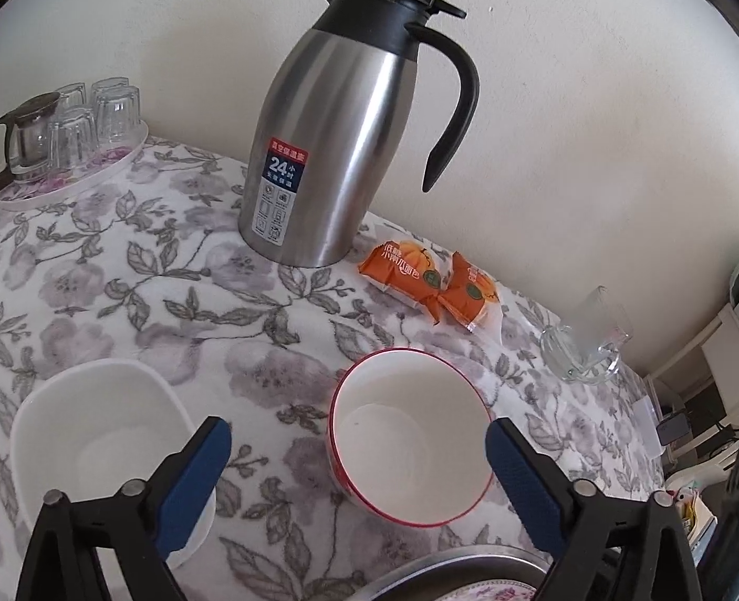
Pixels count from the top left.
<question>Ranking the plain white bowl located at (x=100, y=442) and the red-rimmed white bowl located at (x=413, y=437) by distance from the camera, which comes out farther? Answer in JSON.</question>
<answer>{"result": "red-rimmed white bowl"}</answer>
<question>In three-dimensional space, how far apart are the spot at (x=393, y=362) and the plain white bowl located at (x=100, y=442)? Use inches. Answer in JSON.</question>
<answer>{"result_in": 8.2}</answer>
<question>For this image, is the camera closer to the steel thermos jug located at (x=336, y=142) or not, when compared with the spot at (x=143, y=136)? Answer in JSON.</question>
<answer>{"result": true}</answer>
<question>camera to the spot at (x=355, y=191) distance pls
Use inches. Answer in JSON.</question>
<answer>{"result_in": 10.7}</answer>
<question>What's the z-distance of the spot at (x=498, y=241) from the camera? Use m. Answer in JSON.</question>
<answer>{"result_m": 0.451}</answer>
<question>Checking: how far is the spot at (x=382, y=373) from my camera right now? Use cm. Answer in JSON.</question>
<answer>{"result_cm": 21.7}</answer>
